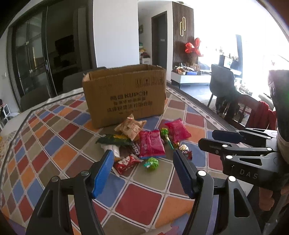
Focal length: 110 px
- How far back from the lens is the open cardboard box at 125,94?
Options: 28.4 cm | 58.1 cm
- 28.4 cm
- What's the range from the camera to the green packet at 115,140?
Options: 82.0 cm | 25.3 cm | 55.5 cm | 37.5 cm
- 25.3 cm
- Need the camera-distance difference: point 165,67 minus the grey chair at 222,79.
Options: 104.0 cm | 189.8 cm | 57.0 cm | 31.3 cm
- 189.8 cm
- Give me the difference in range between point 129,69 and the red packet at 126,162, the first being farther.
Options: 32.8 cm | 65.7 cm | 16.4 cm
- 16.4 cm
